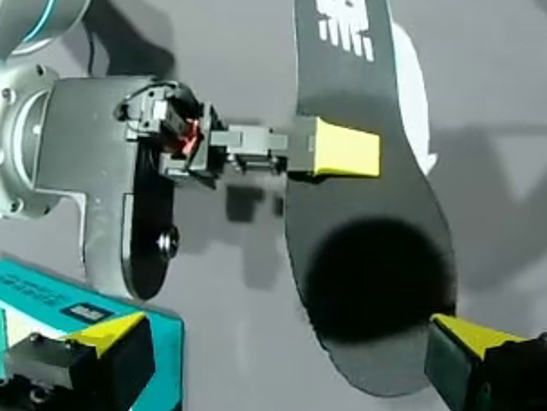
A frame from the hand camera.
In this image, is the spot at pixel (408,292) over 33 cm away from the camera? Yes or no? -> No
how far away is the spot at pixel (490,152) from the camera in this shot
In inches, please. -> Roughly 15.6 in
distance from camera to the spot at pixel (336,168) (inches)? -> Roughly 7.2 in
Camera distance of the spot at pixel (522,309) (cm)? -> Roughly 38.9 cm
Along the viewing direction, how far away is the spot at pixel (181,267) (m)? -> Roughly 0.474 m
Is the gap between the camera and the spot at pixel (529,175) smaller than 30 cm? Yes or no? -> No
